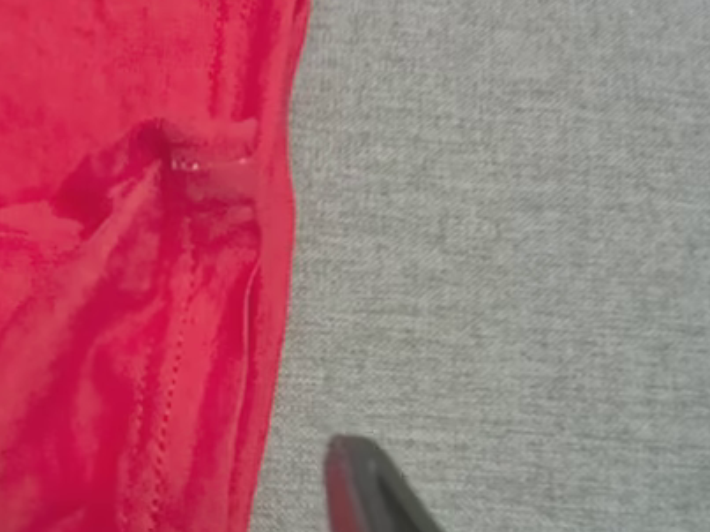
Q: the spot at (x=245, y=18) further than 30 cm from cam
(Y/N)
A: N
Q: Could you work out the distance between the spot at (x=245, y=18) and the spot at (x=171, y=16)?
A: 1.5 cm
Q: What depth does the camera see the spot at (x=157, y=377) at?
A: 14.6 cm
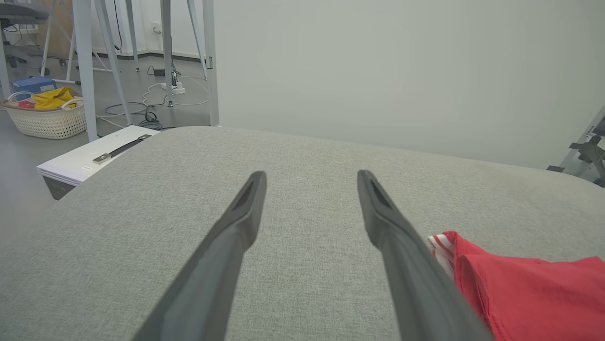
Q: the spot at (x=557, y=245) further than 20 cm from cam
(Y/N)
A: Y
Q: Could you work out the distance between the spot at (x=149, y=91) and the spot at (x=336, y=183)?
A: 200.7 cm
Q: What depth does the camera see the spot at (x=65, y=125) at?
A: 101.6 cm
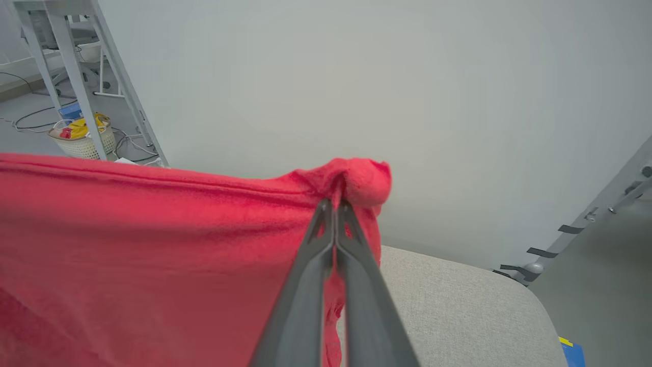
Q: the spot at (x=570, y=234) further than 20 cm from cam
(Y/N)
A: Y
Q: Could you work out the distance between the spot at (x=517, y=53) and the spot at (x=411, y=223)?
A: 43.5 cm
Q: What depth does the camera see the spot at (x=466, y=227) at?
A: 62.4 cm
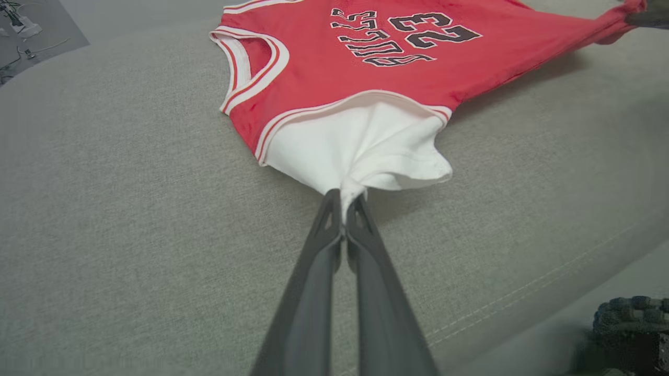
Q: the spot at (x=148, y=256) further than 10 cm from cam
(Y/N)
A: Y
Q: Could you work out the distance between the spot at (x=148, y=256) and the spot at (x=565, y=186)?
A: 32.5 cm
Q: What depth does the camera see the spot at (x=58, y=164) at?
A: 21.0 cm
